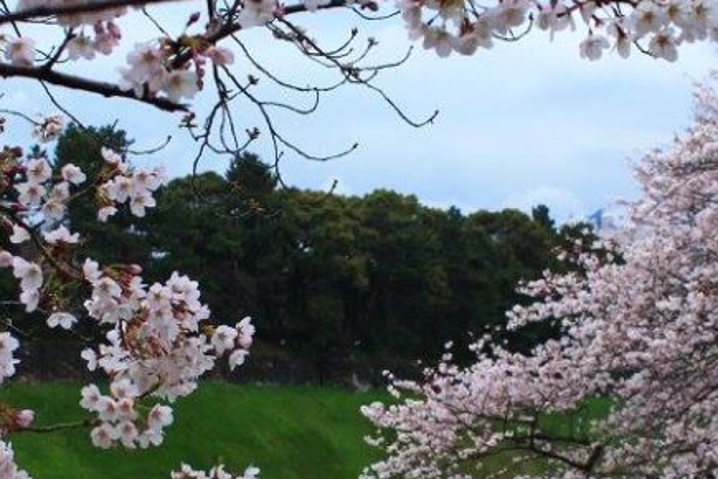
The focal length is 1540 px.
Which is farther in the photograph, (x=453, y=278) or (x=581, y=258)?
(x=453, y=278)

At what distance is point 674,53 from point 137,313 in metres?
2.27

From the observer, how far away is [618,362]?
49.2ft

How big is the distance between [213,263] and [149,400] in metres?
58.0

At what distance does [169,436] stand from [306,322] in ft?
34.8

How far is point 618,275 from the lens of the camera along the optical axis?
49.3ft

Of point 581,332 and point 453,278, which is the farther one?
point 453,278

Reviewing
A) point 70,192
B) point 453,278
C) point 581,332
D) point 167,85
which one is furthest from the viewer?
point 453,278

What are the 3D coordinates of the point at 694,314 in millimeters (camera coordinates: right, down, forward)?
(3036, 686, 14070)

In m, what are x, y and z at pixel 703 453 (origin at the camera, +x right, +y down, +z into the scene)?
(3.16, 1.96, 14.13)

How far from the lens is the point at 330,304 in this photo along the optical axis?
70.4 m

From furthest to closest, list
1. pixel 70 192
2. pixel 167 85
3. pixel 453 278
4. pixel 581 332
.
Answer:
pixel 453 278
pixel 581 332
pixel 70 192
pixel 167 85

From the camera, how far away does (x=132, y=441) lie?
225 inches

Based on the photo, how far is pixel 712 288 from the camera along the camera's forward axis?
14036mm

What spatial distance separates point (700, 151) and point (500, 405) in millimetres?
3572

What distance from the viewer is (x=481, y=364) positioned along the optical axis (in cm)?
1688

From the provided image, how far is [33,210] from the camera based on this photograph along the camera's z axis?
540cm

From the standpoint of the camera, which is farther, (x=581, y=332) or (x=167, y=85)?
(x=581, y=332)

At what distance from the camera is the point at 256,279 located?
68000mm

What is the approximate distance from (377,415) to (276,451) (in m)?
44.2

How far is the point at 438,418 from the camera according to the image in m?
16.7

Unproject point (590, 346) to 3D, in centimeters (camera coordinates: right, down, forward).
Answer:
(227, 105, 1521)

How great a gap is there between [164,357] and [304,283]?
65.2 metres
